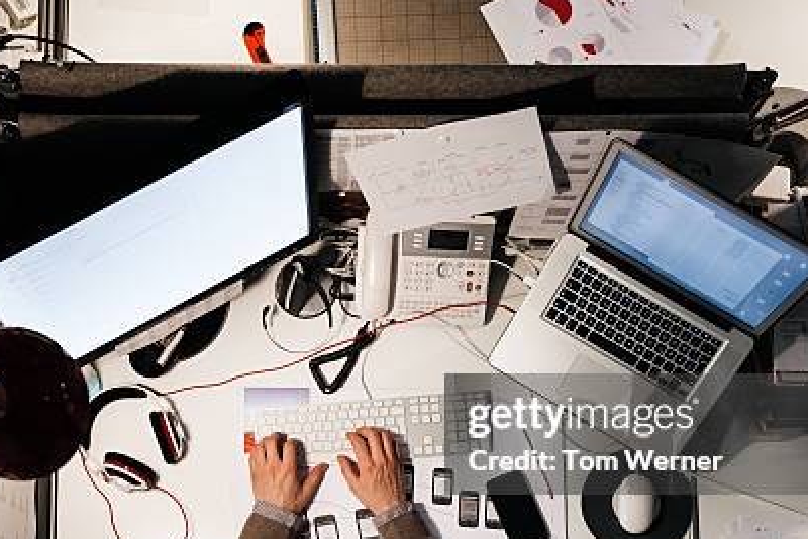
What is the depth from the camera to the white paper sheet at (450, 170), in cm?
142.6
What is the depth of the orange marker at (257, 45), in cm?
167.9
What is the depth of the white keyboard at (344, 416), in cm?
163.4
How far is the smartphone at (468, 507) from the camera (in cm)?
159.8
